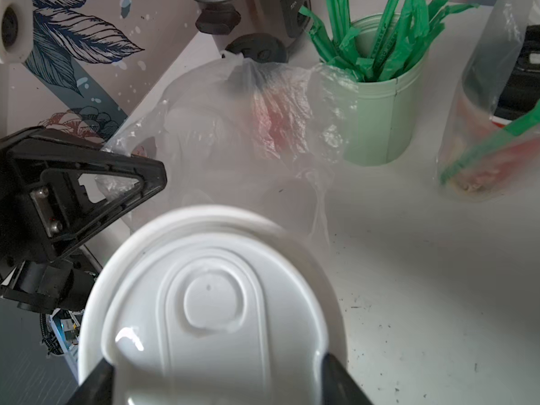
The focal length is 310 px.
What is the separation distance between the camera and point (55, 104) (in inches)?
23.69

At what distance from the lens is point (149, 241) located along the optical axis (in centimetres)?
9.0

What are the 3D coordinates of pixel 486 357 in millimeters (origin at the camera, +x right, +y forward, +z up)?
(219, 364, -150)

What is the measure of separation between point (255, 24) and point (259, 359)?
1.778ft

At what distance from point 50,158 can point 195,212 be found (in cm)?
10.8

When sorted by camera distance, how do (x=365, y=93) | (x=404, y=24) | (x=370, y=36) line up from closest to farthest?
1. (x=404, y=24)
2. (x=365, y=93)
3. (x=370, y=36)

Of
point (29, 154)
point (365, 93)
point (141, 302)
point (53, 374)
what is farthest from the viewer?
point (53, 374)

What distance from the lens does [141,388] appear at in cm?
8.3

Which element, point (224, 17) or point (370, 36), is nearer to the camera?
point (370, 36)

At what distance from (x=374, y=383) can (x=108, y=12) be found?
0.786 meters

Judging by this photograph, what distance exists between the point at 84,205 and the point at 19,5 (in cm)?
10.4

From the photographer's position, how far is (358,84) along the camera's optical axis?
13.95 inches

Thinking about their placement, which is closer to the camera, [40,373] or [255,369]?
[255,369]

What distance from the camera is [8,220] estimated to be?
0.140 metres

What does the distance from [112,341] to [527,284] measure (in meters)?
0.439

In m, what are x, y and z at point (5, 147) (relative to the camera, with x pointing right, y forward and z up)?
(-0.135, 0.135, 0.026)

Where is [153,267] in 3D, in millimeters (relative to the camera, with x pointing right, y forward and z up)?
(-36, 88, -18)

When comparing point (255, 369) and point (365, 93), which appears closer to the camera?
point (255, 369)

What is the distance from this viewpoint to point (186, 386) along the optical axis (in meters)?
0.086

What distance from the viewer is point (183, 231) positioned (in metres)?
0.092

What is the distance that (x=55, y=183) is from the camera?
15.4 centimetres

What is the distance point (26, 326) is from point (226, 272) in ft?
2.086

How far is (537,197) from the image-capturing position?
419 millimetres
